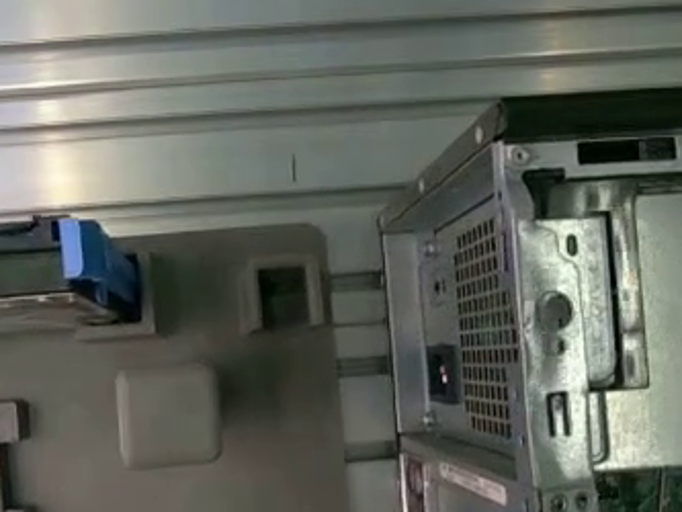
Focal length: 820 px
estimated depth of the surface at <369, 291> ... 0.39 meters
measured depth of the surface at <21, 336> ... 0.35 meters
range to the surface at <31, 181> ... 0.37 meters
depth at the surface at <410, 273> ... 0.38 meters
